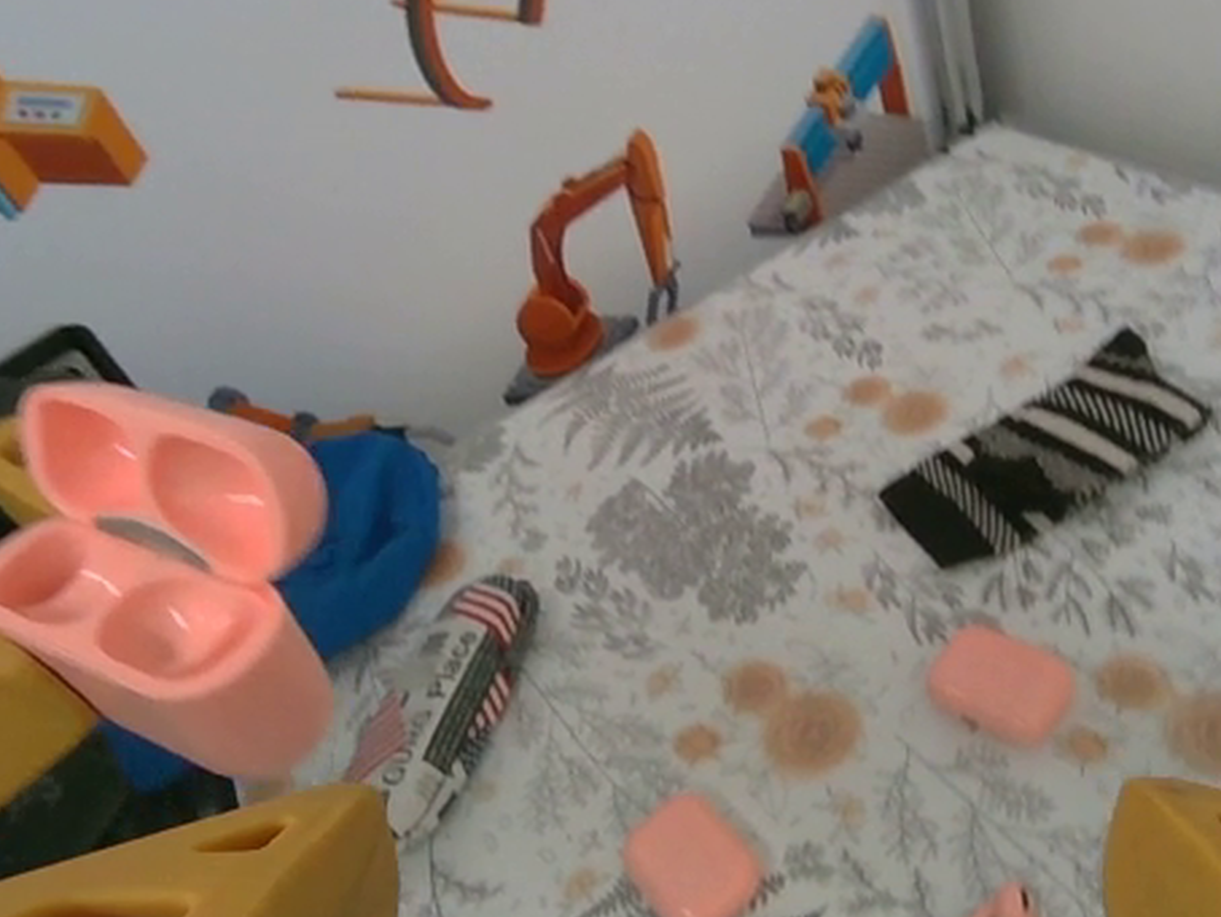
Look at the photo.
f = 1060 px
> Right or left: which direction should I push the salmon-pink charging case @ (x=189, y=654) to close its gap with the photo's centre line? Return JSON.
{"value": "right"}
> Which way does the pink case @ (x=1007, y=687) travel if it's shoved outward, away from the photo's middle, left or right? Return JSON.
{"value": "right"}
